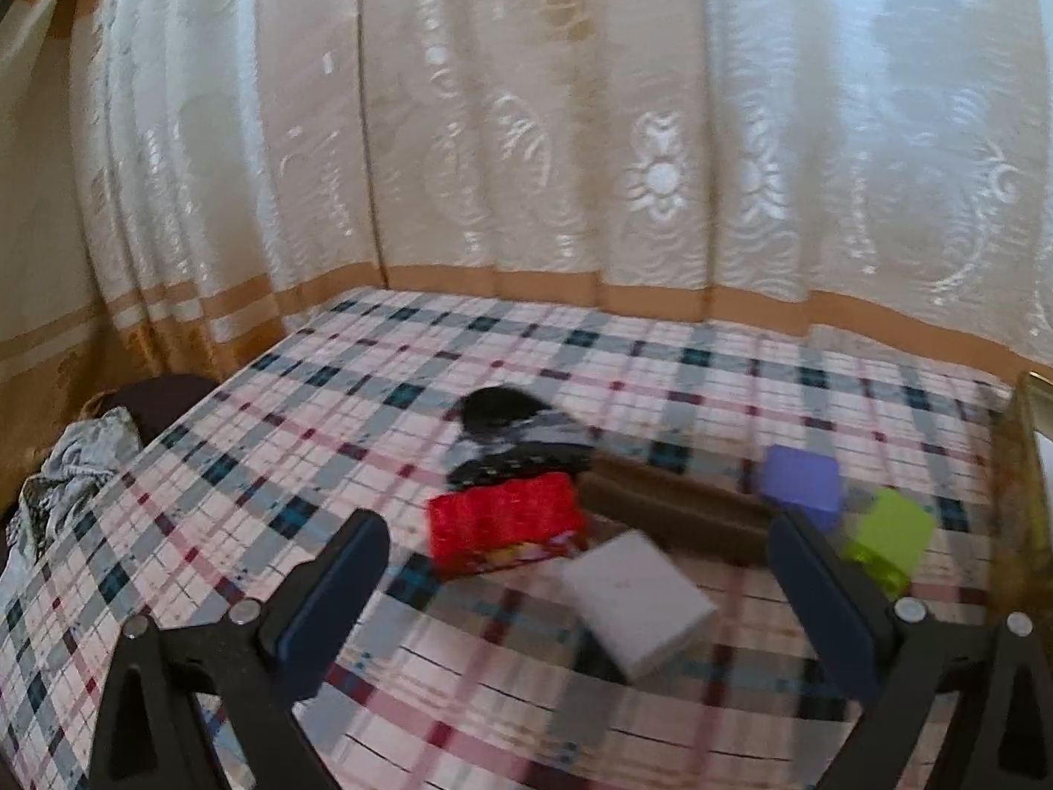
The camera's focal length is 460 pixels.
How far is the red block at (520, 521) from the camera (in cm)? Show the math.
Physical size ≈ 6.2 cm
Edge pixels: (429, 539), (580, 510)
Size in the image = √((580 − 429)² + (539 − 510)²) = 154 px
Depth = focal length × physical size / size in the image = 460 × 6.2 / 154 = 18.5 cm
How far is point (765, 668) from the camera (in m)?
0.133
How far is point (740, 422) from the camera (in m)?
0.251
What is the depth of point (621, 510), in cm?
17.6
